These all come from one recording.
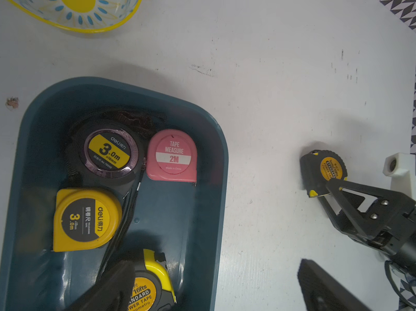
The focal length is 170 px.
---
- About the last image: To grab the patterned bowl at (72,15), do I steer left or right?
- left
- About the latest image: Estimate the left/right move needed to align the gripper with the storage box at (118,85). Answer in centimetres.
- 7.3 centimetres left
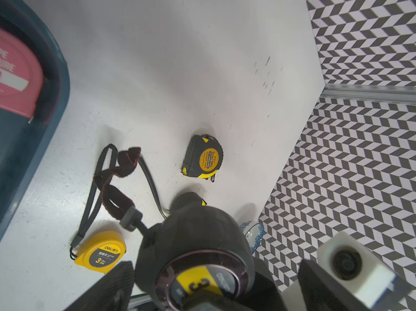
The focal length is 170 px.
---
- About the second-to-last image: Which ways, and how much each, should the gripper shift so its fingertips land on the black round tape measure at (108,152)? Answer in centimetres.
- 9.3 centimetres left, 2.3 centimetres up, 9.2 centimetres forward
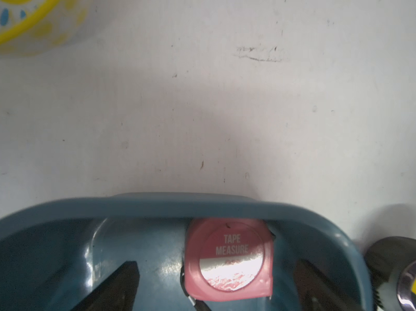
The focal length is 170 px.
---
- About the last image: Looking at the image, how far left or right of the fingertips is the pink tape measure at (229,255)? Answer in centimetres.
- 1.4 centimetres right
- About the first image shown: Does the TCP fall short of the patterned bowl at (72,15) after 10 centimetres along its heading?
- yes
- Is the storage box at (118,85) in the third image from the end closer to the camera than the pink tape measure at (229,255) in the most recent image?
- no
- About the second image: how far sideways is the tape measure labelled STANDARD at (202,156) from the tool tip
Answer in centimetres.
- 0.3 centimetres left
